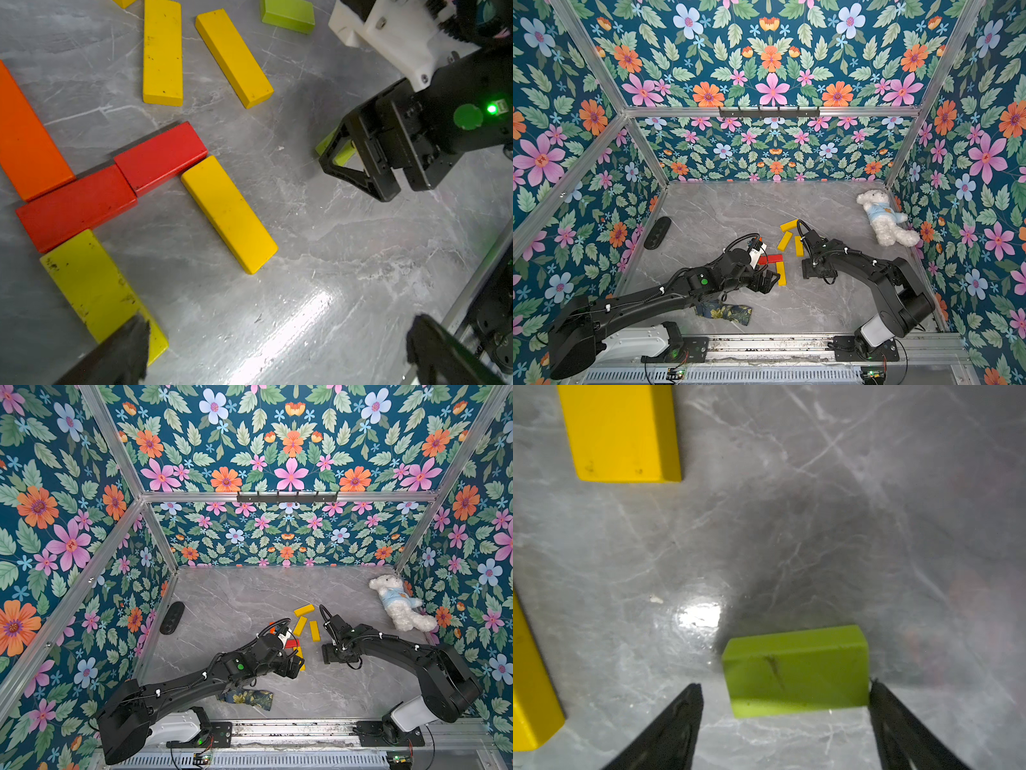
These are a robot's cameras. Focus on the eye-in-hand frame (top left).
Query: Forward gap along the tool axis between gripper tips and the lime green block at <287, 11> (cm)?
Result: Moving straight along its axis, the tool tip reaches the level of the lime green block at <287, 11> after 27.8cm.
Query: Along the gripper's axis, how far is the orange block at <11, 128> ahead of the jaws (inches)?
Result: The axial distance from the jaws to the orange block at <11, 128> is 4.1in.
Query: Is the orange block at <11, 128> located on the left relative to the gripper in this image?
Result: yes
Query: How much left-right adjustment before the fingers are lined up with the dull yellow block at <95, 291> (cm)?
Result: Measured sideways from the fingers, the position of the dull yellow block at <95, 291> is 11.7cm left.
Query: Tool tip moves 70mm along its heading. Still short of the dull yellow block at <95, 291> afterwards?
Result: no
